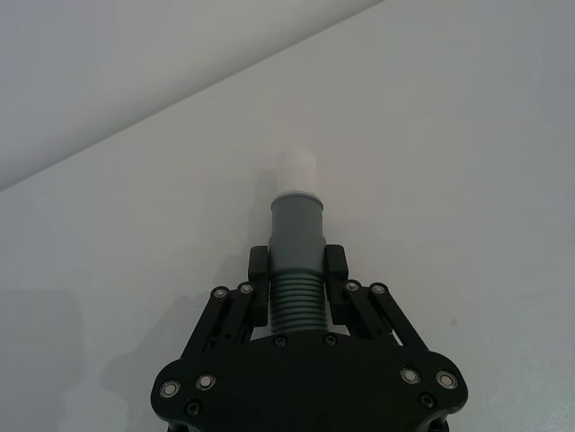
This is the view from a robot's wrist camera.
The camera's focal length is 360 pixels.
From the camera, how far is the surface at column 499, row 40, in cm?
27.2 cm
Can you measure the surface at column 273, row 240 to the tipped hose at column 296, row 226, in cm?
1.3 cm
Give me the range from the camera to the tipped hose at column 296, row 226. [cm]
17.1 cm
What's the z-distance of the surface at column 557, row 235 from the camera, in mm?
189 mm
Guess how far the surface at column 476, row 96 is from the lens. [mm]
245 mm
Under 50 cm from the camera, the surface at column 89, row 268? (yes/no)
yes
